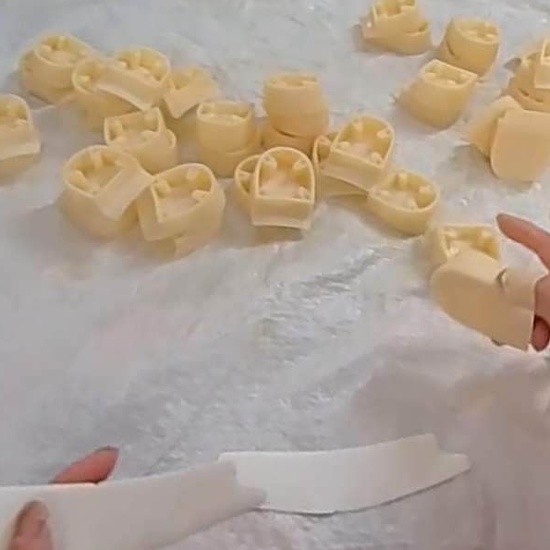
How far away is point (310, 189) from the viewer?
518 mm

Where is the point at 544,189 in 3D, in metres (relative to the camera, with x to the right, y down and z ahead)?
(0.229, -0.073, 0.567)

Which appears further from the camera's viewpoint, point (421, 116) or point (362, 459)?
point (421, 116)

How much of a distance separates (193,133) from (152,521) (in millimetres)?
316

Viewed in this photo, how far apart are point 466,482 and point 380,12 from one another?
0.458 meters

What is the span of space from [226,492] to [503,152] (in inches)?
13.98

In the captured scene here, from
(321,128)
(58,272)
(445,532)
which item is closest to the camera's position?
(445,532)

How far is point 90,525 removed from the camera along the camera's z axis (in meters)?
0.332

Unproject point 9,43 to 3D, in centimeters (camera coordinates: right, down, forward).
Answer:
(-25.7, -22.5, 64.8)

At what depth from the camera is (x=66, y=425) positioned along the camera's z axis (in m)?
0.416

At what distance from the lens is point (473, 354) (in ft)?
1.536

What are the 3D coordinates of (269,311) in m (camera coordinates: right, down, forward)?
(-0.003, 0.022, 0.475)

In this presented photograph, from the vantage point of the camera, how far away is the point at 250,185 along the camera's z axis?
0.532 metres

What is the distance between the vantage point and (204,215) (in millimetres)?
502

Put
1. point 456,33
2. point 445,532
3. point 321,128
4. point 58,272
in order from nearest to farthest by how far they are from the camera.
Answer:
1. point 445,532
2. point 58,272
3. point 321,128
4. point 456,33

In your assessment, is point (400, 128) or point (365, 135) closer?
point (365, 135)

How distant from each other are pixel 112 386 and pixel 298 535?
0.444 feet

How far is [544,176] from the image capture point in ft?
1.885

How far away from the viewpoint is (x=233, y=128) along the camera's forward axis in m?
0.541

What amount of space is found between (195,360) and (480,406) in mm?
181

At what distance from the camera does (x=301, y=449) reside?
433 millimetres

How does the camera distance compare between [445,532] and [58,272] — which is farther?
[58,272]

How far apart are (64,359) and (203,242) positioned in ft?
0.428
